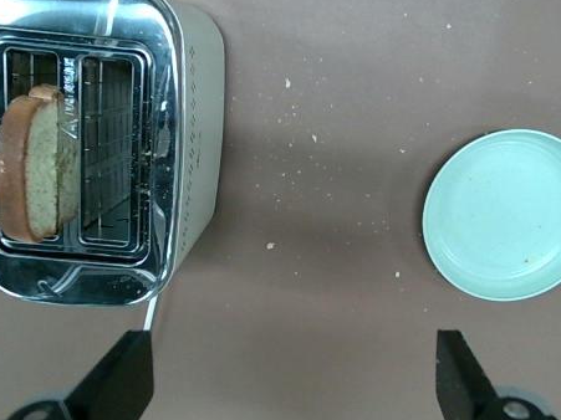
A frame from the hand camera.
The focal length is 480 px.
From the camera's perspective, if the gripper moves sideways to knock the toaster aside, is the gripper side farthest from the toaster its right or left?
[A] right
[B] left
A
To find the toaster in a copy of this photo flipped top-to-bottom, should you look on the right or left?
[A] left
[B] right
A
